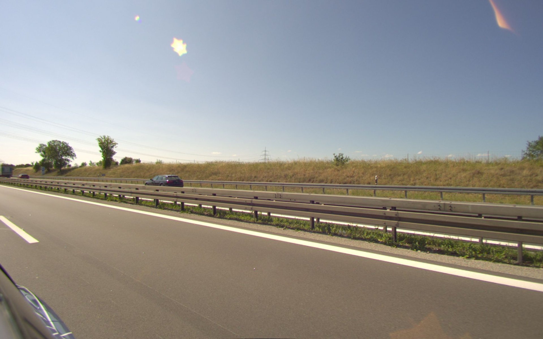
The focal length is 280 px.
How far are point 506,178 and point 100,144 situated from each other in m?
71.4

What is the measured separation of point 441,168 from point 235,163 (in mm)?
28533

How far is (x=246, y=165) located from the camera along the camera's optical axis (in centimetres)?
3856

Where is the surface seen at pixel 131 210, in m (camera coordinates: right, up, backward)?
(-5.38, -1.64, -11.22)

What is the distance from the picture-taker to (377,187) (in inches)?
759

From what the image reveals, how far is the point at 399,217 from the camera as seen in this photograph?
5569 mm

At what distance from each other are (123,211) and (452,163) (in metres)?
22.8

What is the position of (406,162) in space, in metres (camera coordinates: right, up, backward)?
(12.90, 0.57, -26.15)

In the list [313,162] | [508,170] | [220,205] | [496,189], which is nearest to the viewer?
[220,205]

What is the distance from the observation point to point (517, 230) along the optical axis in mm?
4419

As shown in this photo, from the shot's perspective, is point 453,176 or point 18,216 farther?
point 453,176

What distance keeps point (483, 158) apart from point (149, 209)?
2469 centimetres

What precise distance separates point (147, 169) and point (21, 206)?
40.0 m

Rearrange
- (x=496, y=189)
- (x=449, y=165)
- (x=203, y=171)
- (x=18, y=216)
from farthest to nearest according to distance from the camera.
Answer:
(x=203, y=171) > (x=449, y=165) > (x=496, y=189) > (x=18, y=216)

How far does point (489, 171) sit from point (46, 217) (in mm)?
24380

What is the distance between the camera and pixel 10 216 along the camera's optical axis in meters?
10.1

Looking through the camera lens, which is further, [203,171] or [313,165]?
[203,171]

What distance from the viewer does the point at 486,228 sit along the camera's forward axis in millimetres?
4667

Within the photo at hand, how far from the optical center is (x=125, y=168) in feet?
196

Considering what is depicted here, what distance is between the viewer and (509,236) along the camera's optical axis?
4.47 m

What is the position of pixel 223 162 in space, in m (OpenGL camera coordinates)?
(-6.74, 0.85, -43.21)

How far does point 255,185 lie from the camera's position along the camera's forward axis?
87.7 feet

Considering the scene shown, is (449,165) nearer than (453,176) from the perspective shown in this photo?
No
